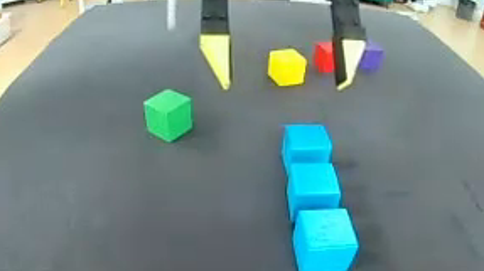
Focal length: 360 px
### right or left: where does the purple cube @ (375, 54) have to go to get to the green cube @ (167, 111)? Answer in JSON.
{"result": "left"}

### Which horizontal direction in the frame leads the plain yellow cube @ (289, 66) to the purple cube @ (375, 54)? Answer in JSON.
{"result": "right"}

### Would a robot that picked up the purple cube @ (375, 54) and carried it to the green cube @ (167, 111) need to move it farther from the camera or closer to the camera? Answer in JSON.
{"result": "closer"}

